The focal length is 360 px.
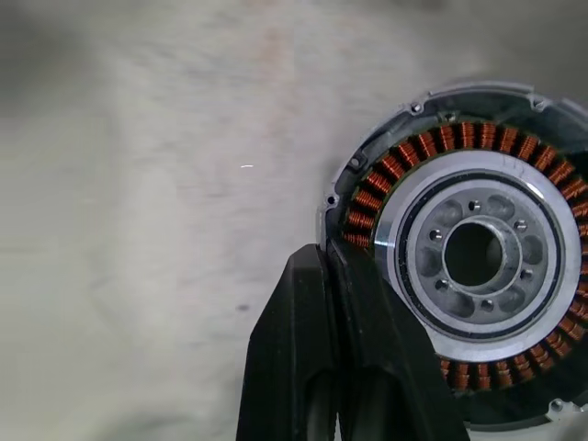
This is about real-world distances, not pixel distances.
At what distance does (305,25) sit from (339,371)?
0.336 ft

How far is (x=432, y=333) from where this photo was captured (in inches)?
3.79

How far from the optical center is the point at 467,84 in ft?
0.319

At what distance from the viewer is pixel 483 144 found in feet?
0.314

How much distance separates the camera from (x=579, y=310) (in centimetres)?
9.6

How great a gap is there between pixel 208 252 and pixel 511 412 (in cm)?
9.7

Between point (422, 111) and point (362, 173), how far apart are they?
23 mm

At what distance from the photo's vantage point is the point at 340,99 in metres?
0.114

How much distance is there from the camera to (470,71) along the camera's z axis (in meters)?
0.113

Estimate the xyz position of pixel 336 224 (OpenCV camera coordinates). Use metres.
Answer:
(0.014, 0.001, 0.104)

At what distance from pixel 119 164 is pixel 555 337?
0.139 meters

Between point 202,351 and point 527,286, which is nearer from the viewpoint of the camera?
point 527,286

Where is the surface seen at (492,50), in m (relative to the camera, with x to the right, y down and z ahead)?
(0.065, -0.054, 0.113)

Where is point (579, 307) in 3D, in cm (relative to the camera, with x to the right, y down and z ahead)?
(7.9, 2.4, 9.7)

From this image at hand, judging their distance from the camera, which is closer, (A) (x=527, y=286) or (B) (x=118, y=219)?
(A) (x=527, y=286)

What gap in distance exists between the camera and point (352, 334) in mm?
61

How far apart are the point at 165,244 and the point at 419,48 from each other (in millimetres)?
103

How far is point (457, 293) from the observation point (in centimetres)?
9.9

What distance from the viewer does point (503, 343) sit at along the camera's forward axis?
0.096m

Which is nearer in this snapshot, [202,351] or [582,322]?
[582,322]

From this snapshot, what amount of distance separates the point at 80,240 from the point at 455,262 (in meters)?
0.118
